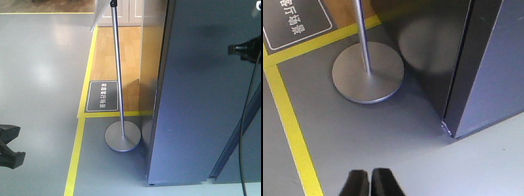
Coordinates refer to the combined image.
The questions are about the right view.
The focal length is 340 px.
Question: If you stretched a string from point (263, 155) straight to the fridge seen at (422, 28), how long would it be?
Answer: 0.68 m

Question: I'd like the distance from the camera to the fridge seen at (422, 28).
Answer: 0.99 m

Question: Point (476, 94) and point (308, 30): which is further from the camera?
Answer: Point (308, 30)

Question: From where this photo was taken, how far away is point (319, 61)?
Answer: 1.33 m

